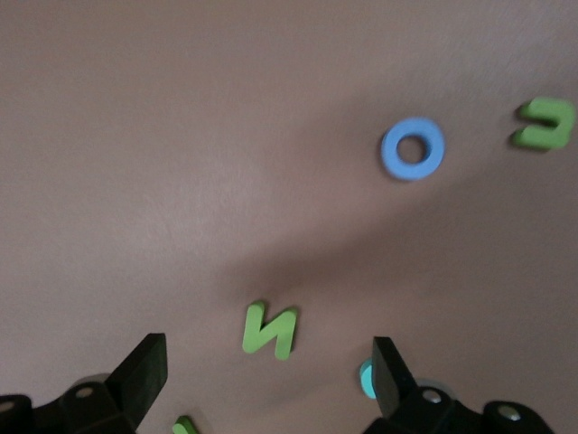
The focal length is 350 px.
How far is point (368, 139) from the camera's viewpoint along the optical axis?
20.0 centimetres

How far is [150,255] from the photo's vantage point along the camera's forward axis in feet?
0.718

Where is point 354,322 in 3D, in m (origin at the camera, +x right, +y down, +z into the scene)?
(0.038, 0.062, 0.215)

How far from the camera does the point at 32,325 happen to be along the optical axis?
0.761ft

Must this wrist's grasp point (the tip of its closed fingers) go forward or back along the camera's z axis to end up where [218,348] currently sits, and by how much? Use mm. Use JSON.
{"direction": "forward", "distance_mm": 60}

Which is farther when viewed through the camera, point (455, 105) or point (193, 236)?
point (193, 236)

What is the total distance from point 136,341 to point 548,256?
258 millimetres

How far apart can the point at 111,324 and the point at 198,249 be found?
0.260ft

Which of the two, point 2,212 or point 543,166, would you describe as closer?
point 543,166

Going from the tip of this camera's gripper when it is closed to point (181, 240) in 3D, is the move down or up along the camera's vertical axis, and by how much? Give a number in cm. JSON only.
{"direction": "up", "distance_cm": 5.0}

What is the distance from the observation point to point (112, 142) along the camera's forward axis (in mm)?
211

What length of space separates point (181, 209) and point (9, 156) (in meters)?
0.114

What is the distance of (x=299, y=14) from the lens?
19.3cm

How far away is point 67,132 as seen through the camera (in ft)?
0.696

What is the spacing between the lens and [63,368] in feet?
0.770

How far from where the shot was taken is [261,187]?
20.8 centimetres

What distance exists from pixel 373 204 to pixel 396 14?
4.13 inches

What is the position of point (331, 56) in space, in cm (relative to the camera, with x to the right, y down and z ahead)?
(2.2, -9.2, 19.5)

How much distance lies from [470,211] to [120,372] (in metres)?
0.190

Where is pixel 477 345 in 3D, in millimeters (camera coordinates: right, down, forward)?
(113, 76, 211)

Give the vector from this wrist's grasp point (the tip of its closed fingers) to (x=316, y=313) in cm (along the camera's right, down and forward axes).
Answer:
(2.6, -0.5, 5.2)

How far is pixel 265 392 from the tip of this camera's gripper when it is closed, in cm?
7.9

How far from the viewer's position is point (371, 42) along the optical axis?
19.2 centimetres

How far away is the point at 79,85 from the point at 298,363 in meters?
0.216
